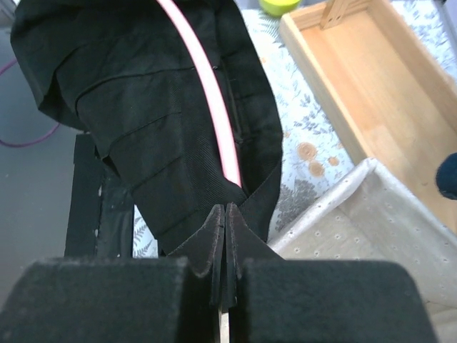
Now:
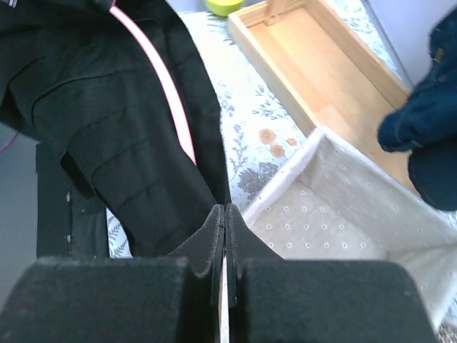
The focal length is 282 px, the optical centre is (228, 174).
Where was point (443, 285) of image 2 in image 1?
out of view
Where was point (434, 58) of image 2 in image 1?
out of view
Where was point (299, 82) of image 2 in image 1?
[350, 95]
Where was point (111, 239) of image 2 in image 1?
[135, 239]
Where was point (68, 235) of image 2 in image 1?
[96, 229]
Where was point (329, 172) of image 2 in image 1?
[372, 206]
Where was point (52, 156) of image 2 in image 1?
[89, 149]
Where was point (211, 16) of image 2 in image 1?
[262, 14]
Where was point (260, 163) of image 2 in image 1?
[296, 181]
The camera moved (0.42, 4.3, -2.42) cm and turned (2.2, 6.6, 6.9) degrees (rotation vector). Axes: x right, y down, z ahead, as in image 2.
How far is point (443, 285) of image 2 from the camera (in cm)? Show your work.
Same point in image 1: out of view, so can't triangulate
Depth by eye ≈ 33.5 cm
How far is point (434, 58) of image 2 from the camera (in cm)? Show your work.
Same point in image 1: out of view, so can't triangulate
Depth by eye ≈ 41.6 cm
